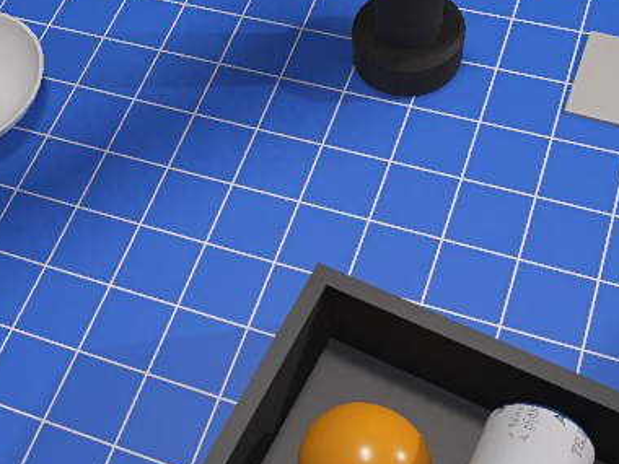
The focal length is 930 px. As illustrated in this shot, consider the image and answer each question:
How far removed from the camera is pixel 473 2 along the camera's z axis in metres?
0.706

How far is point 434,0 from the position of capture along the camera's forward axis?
0.609 metres

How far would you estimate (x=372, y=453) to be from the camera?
464 millimetres

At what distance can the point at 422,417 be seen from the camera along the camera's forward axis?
0.545 metres

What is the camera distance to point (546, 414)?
454mm

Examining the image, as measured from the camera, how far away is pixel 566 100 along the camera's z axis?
0.656m

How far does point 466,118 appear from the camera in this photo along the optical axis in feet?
2.144

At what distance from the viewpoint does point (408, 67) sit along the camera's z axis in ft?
2.088

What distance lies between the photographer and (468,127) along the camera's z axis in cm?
64.9
